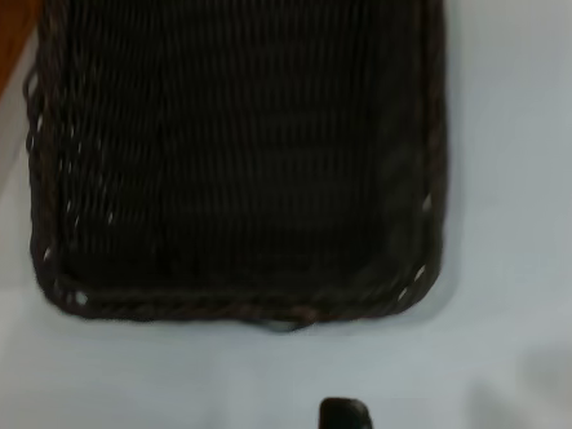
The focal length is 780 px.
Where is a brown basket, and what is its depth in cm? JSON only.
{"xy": [236, 93], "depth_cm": 47.5}
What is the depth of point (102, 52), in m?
0.45
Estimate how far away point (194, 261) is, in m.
0.47
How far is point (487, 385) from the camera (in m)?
0.42
